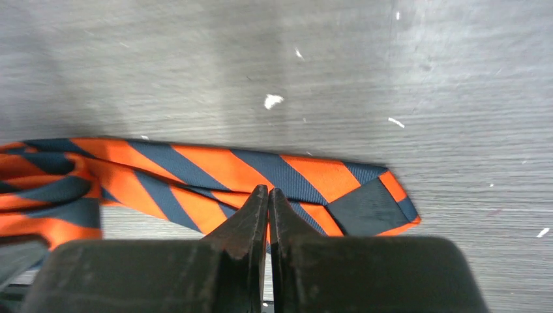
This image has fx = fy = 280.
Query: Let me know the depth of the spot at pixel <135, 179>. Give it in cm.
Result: Depth: 18.3 centimetres.
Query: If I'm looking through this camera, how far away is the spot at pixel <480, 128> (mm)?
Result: Its depth is about 141 millimetres.
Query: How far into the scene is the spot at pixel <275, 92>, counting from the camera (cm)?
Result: It's roughly 14.4 centimetres from the lens.
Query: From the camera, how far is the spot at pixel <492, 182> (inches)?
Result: That's 6.2 inches.
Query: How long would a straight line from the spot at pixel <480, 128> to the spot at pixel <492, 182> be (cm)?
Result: I get 3.8 centimetres.
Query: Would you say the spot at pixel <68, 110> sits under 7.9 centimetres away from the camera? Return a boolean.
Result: False
